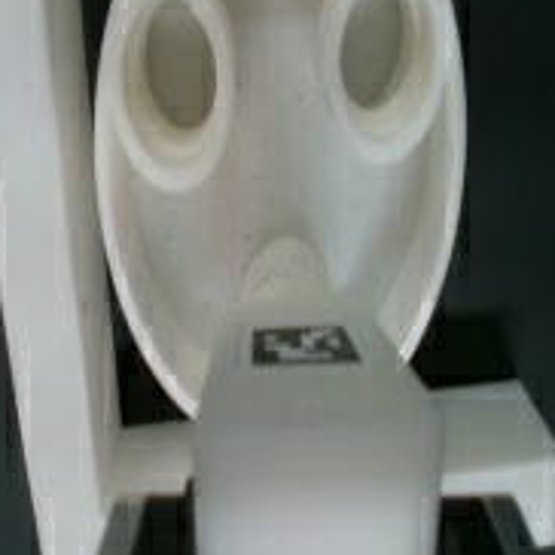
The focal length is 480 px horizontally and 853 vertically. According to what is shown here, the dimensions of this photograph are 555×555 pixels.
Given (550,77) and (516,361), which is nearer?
(550,77)

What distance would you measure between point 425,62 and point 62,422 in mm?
125

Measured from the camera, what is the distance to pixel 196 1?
0.13 metres

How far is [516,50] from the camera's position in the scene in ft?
0.53

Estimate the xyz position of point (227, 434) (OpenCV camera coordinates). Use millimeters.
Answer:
(-8, 13, 72)

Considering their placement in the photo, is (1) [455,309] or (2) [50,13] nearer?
(2) [50,13]

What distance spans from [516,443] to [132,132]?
139 millimetres

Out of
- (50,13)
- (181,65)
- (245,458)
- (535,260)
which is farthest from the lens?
(535,260)

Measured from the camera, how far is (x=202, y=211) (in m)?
0.16

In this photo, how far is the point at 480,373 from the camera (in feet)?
0.62

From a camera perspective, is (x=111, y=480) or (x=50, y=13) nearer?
(x=50, y=13)

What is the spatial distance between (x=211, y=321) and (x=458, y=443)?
0.296ft

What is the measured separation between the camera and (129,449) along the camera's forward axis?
0.17 metres

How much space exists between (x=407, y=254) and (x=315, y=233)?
0.03 m

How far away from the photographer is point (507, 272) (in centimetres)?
18.0

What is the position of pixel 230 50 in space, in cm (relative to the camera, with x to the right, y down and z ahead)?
(-1.3, -3.5, 13.2)

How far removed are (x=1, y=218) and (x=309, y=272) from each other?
0.297 feet

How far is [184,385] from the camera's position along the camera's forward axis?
0.15m

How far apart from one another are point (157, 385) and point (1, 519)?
68 mm

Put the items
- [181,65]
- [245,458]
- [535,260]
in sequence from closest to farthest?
[245,458]
[181,65]
[535,260]

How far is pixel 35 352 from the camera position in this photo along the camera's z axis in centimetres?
14.4

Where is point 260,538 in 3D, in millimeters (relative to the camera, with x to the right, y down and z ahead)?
(-3, 22, 72)

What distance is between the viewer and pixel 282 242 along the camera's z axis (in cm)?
16.4
